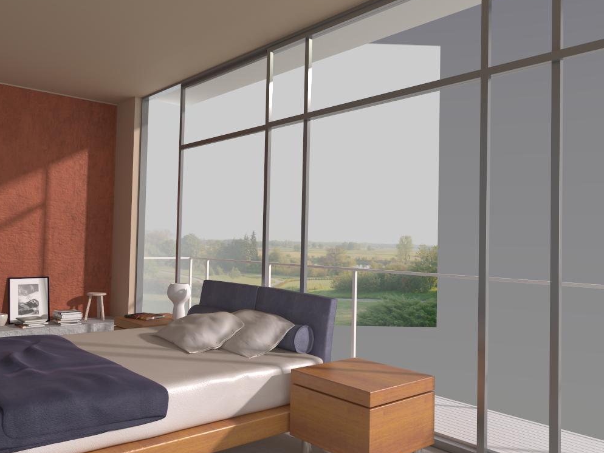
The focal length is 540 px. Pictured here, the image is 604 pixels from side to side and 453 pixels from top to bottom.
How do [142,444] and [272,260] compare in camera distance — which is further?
[272,260]

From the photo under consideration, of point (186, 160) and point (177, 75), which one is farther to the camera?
point (186, 160)

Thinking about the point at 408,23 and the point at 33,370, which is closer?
the point at 33,370

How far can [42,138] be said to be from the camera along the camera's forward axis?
6770mm

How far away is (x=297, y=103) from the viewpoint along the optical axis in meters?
24.1

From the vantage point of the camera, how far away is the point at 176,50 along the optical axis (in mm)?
5223

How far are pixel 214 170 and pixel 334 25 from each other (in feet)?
65.5

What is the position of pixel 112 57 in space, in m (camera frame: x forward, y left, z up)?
(5.48, 1.92, 1.72)

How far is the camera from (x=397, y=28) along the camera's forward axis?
15.0 feet

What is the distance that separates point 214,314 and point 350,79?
21.7 m

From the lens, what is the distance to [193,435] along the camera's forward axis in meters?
2.81

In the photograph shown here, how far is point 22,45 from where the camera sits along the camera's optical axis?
204 inches

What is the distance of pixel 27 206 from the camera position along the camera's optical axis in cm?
665

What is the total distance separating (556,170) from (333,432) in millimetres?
1906

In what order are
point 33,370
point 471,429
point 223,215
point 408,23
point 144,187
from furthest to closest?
1. point 223,215
2. point 144,187
3. point 408,23
4. point 471,429
5. point 33,370

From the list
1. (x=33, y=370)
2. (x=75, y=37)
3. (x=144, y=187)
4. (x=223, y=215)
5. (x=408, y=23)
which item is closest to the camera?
(x=33, y=370)

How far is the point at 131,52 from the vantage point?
5322mm

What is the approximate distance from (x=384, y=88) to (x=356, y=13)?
20.8 metres

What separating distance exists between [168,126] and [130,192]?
17.8m

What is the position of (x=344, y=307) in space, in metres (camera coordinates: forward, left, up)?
(23.89, -1.87, -3.60)

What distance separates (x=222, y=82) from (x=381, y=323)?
19.2 m

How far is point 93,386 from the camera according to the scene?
8.60ft

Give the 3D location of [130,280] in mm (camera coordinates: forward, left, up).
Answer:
(6908, 2196, -688)
